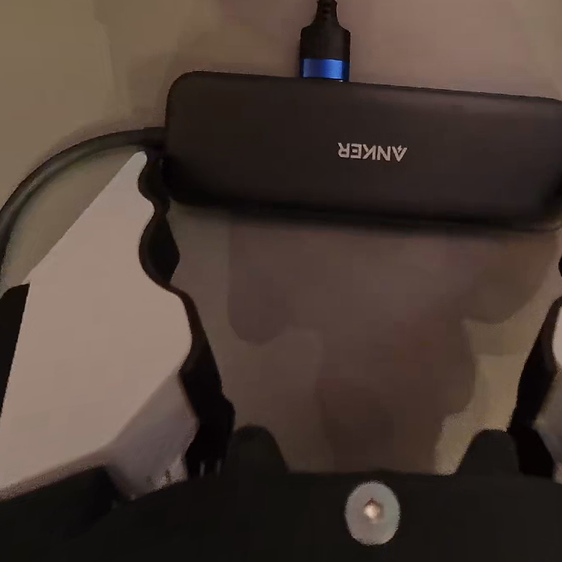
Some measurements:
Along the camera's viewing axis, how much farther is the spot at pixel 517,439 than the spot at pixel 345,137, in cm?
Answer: 2.1
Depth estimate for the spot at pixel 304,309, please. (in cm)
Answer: 15.2
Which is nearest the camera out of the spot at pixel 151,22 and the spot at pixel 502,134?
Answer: spot at pixel 502,134
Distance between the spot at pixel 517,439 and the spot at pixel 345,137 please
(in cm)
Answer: 10.8
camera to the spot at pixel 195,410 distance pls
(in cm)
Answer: 7.9
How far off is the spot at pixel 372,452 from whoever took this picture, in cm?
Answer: 15.7
